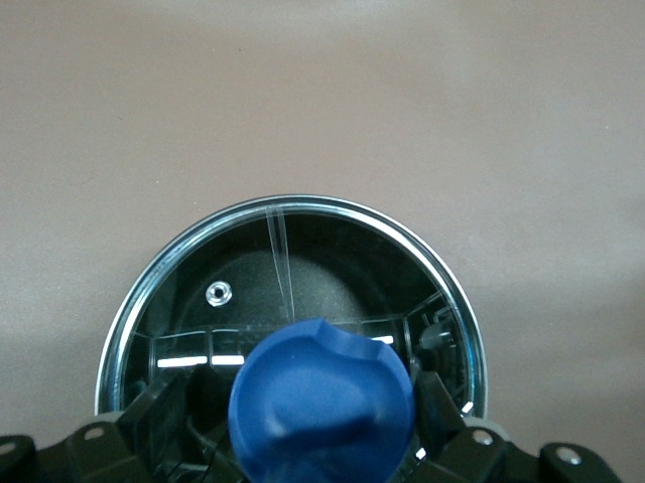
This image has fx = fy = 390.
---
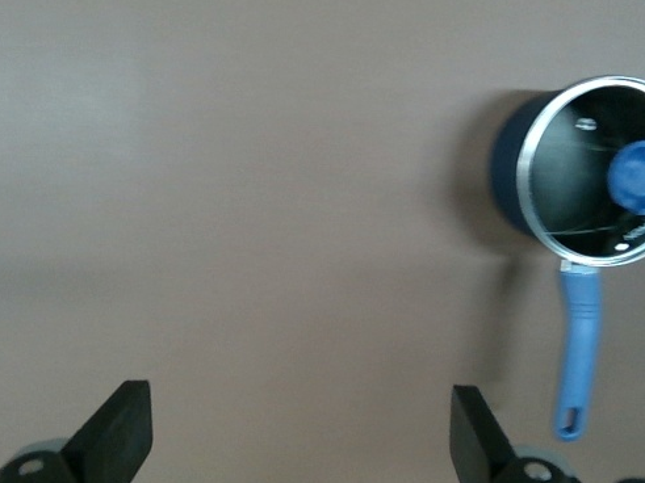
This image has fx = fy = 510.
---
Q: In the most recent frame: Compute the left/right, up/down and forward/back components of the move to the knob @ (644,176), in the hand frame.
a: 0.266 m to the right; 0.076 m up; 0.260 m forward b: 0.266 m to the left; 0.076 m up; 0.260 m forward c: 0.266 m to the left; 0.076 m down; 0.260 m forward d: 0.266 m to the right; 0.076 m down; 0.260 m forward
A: a: 0.266 m to the right; 0.076 m up; 0.260 m forward
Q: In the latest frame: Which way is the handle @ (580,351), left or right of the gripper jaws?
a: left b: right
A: b: right
